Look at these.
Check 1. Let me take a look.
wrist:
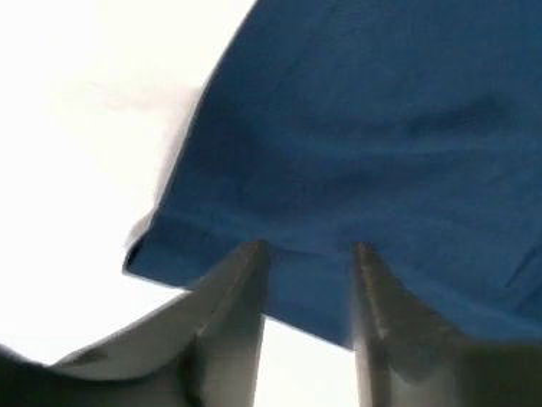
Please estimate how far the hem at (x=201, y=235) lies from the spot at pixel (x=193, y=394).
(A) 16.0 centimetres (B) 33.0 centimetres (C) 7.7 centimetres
A
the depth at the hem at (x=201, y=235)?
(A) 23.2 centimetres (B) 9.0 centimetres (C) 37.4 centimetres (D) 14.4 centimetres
A
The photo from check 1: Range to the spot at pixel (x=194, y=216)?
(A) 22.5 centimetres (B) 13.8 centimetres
A
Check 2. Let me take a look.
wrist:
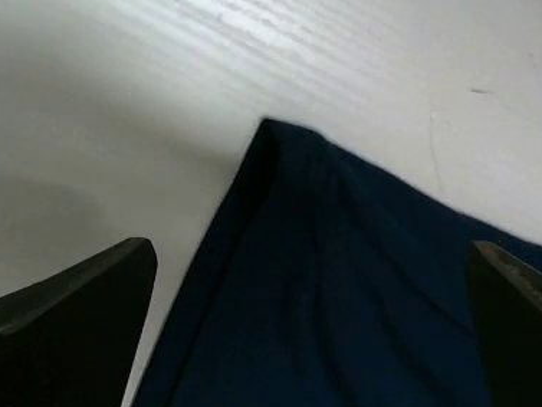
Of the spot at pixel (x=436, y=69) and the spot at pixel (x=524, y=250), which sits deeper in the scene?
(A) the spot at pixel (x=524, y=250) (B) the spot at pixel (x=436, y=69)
A
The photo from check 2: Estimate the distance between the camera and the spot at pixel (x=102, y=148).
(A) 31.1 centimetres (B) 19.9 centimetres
B
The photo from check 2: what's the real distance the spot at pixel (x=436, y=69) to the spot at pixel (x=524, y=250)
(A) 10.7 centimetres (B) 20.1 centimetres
A
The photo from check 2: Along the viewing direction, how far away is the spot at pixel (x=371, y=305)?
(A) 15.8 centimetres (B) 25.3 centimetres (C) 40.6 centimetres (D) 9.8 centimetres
B
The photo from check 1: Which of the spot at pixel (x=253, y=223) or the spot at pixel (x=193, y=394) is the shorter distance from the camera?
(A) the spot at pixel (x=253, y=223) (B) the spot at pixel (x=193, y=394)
B
